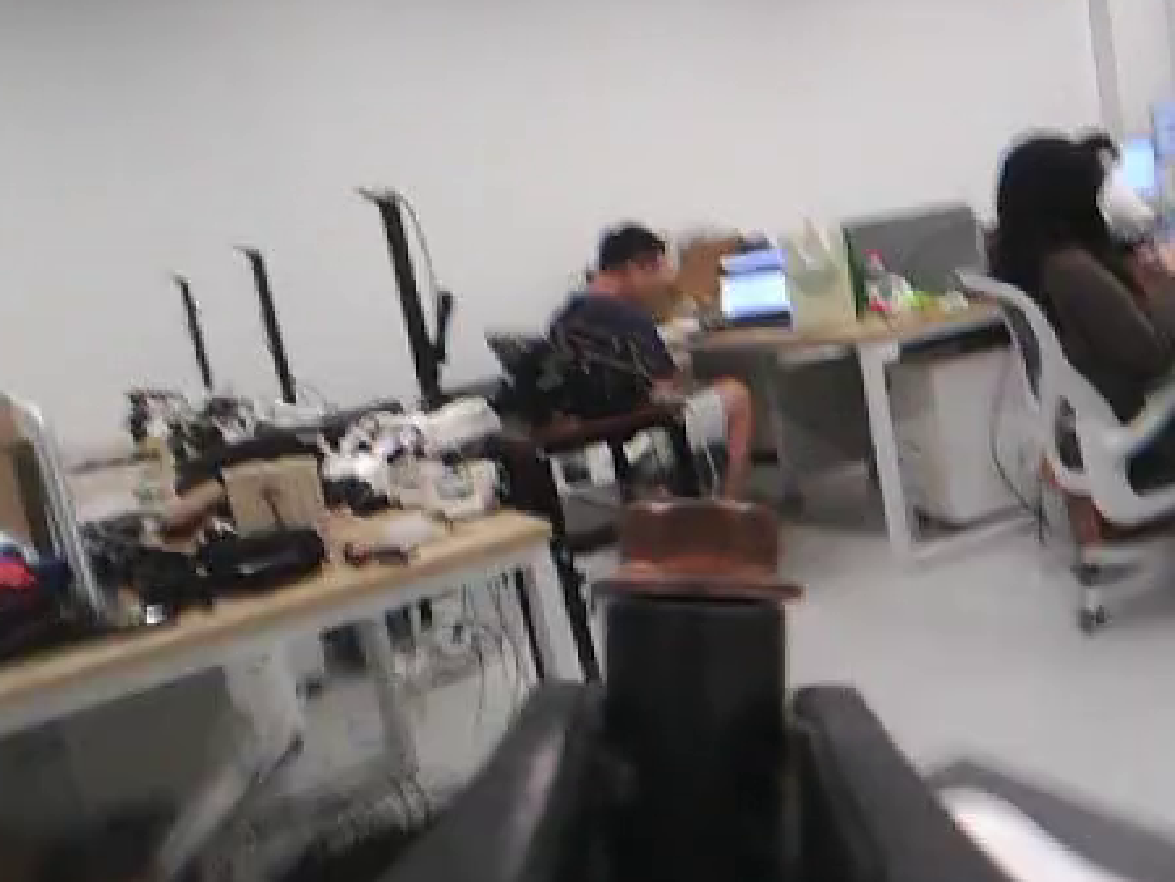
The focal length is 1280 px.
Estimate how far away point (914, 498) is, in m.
3.918
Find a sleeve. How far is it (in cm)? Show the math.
Location: (1092, 302)
Opposite edges: (1050, 260), (1163, 373)
Size in pixels = sqrt((1163 - 1050)^2 + (373 - 260)^2) = 160 px
Physical size: about 34.8 cm
Distance = focal length * physical size / size in pixels = 1280 * 34.8 / 160 = 278.4 cm
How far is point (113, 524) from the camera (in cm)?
194.8
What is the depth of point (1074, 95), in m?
4.894
